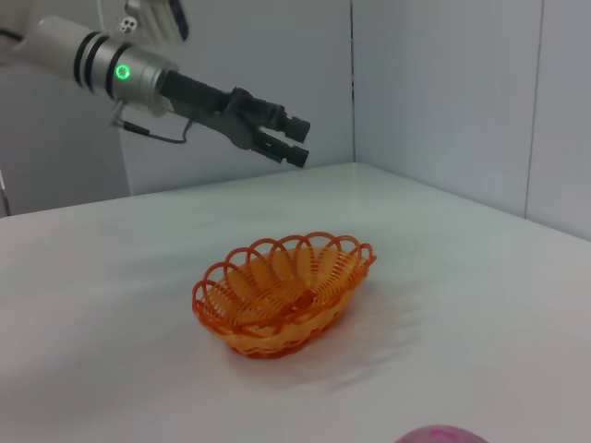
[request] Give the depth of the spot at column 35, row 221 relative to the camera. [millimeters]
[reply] Depth: 764 mm.
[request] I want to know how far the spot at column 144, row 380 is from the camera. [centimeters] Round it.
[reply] Roughly 39 cm.
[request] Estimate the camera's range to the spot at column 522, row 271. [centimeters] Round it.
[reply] Roughly 53 cm from the viewpoint.
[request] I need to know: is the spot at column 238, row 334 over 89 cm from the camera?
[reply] Nope.
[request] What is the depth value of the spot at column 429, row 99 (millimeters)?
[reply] The spot at column 429, row 99 sits about 805 mm away.
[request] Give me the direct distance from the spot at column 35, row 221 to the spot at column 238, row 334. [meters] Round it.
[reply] Best guess: 0.50 m.
